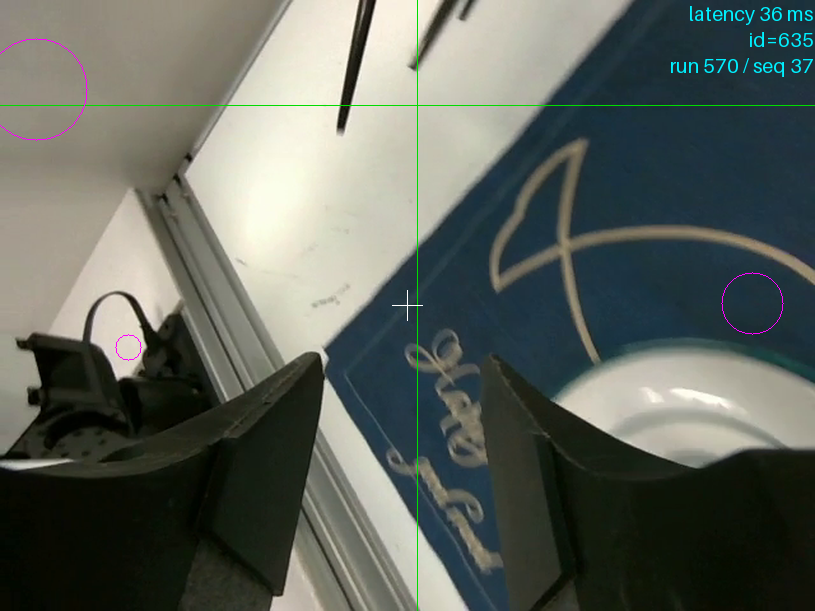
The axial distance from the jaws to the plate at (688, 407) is 3.4 cm.
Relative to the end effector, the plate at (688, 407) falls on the right.
